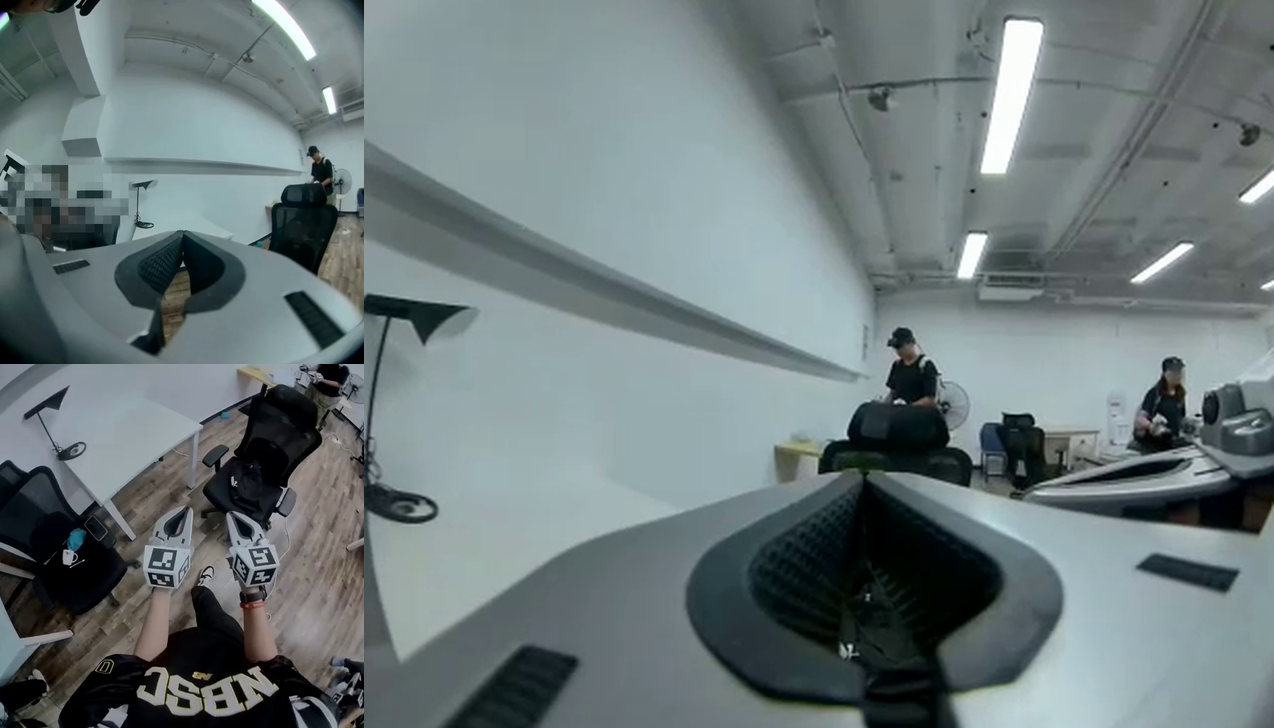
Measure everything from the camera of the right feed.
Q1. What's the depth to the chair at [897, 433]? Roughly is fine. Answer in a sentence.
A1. The estimated depth of the chair at [897, 433] from the camera is 107cm.

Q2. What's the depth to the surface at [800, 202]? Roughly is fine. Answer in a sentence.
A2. The estimated depth of the surface at [800, 202] from the camera is 210cm.

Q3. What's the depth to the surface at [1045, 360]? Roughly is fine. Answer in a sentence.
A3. The estimated depth of the surface at [1045, 360] from the camera is 414cm.

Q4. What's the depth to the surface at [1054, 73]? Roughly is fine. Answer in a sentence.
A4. The estimated depth of the surface at [1054, 73] from the camera is 118cm.

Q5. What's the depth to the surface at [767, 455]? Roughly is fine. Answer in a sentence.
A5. The estimated depth of the surface at [767, 455] from the camera is 220cm.

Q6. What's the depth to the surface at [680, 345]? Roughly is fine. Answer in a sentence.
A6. The estimated depth of the surface at [680, 345] from the camera is 138cm.

